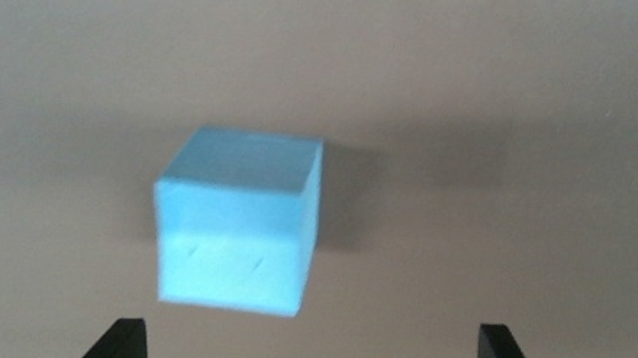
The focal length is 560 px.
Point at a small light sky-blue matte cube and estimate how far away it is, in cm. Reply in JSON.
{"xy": [238, 194], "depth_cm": 21.9}
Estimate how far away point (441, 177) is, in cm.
27.7
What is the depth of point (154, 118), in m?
0.272
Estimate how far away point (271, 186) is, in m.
0.224
